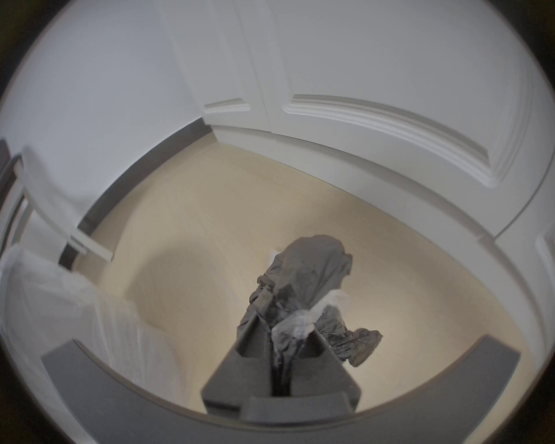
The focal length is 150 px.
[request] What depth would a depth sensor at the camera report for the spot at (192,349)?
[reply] 15.7 cm
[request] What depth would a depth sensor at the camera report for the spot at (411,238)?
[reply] 19.0 cm
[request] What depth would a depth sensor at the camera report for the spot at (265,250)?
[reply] 23.2 cm
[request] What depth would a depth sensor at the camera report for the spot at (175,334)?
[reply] 17.1 cm
